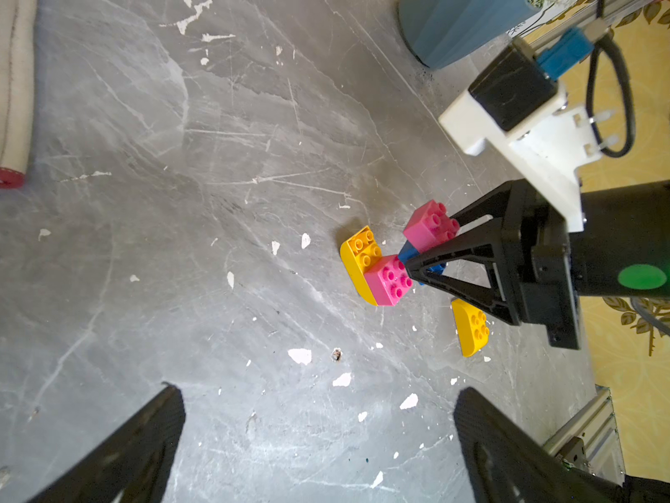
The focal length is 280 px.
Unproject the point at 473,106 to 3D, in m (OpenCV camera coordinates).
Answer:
(0.072, -0.071, 0.150)

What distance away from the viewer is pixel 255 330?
21.0 cm

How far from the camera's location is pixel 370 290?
0.847 feet

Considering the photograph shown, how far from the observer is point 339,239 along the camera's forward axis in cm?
27.0

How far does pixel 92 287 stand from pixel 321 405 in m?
0.18

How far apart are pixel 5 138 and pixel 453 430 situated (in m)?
0.43

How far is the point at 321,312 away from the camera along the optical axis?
246mm

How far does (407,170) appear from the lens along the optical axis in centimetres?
34.6

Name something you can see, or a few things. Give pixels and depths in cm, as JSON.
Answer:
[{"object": "pink brick", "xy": [432, 220], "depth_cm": 21.7}, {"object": "blue brick", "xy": [410, 252], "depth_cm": 23.6}, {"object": "yellow brick", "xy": [362, 250], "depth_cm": 26.0}]

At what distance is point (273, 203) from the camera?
0.23m

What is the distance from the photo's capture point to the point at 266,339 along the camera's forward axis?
0.21 meters

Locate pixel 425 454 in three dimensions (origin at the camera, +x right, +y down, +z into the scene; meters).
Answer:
(0.090, 0.193, 0.299)

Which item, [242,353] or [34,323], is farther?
[242,353]

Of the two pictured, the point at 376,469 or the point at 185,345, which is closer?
the point at 185,345

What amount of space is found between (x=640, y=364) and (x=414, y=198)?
0.64 m

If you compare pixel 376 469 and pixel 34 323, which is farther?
pixel 376 469

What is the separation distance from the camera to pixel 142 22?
0.19 m

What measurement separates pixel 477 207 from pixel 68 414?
300mm
